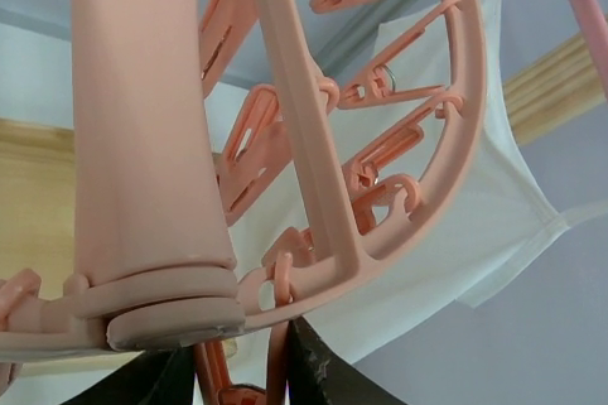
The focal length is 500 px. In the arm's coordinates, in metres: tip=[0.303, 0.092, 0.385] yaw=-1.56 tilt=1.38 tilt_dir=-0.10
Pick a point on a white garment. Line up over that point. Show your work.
White garment: pixel (501, 222)
Going straight down, the gripper lands at: (241, 318)
Gap right in the image ≈ 0.179 m
Gap up in the image ≈ 0.095 m
Image right, in the arm's axes = (cos(yaw), sin(yaw)) = (cos(-1.56), sin(-1.56)) = (0.011, -1.000)
Image up, in the arm's axes = (-sin(yaw), cos(yaw)) = (1.000, 0.011)
Move = gap right × image right + gap up × image up = 0.179 × (0.011, -1.000) + 0.095 × (1.000, 0.011) = (0.097, -0.178) m
New position = tip + move = (0.303, 0.092) + (0.097, -0.178) = (0.400, -0.086) m
Distance to move = √(0.097² + (-0.178)²) = 0.203 m
Lined up to begin with (within 0.02 m)? 0.203 ≥ 0.02, so no
